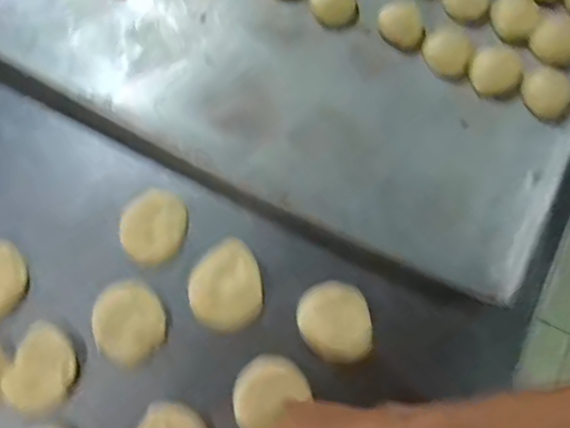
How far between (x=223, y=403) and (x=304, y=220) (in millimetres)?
201

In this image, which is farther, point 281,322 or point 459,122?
point 459,122

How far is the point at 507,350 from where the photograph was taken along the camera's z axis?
0.504 metres

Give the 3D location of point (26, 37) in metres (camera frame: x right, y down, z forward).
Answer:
(-0.311, -0.212, 0.599)

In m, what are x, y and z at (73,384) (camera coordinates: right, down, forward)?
(-0.214, 0.172, 0.528)

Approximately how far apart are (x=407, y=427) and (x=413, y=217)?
0.244m

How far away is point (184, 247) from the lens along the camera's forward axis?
21.94 inches

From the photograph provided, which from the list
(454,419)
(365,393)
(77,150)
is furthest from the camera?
(77,150)

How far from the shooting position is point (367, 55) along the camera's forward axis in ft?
2.022

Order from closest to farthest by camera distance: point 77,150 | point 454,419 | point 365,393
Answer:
1. point 454,419
2. point 365,393
3. point 77,150

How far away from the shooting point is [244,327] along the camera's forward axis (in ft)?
1.760

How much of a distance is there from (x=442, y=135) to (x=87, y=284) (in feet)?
1.397

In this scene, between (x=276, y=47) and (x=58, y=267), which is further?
(x=276, y=47)

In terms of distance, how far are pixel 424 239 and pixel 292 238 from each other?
5.70 inches

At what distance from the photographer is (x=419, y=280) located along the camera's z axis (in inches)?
20.87

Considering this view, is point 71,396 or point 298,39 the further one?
point 298,39

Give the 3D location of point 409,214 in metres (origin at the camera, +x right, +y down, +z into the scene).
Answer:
(0.137, 0.000, 0.580)

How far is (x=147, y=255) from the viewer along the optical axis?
55.3cm

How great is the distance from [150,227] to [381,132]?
11.24 inches

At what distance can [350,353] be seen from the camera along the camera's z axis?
523 millimetres

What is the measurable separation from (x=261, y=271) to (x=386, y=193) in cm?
16.3

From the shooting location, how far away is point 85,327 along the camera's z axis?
54.0 cm

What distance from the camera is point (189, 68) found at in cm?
60.4
